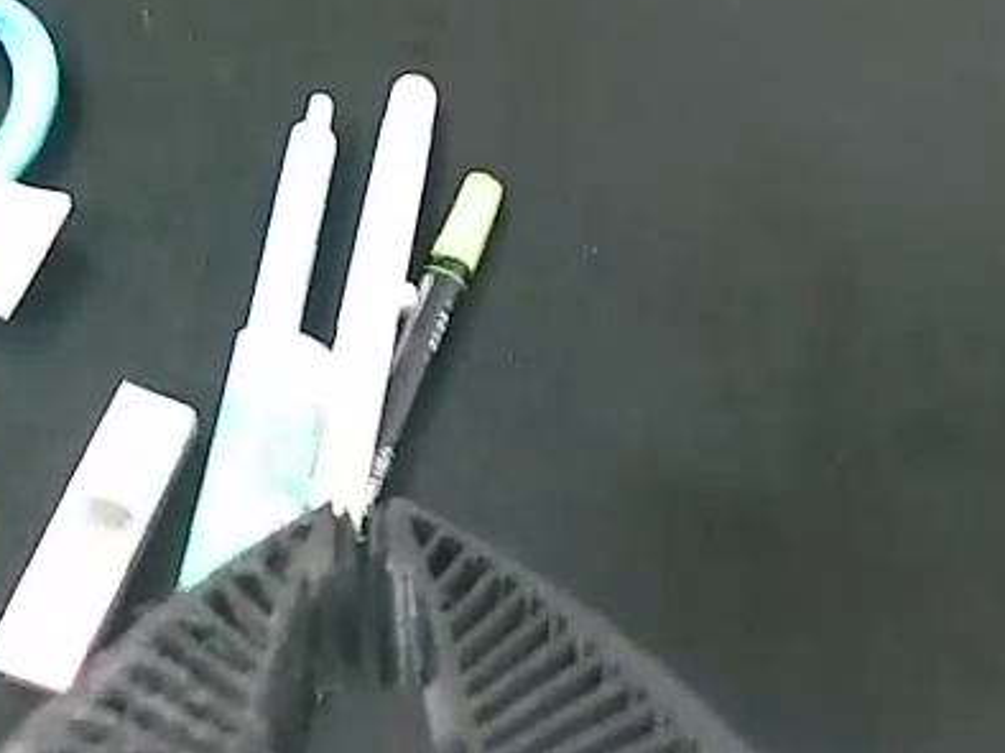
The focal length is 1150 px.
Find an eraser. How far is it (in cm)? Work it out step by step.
Pixel: (93, 539)
Opposite edges: (24, 679), (164, 395)
Apparent span = √((164 - 24)² + (679 - 395)²) = 317 px
Real span ≈ 6.0 cm
Distance from the camera = focal length × real span / apparent span = 1150 × 6.0 / 317 = 21.8 cm
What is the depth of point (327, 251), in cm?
26.7
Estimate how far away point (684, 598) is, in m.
0.25
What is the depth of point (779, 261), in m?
0.28
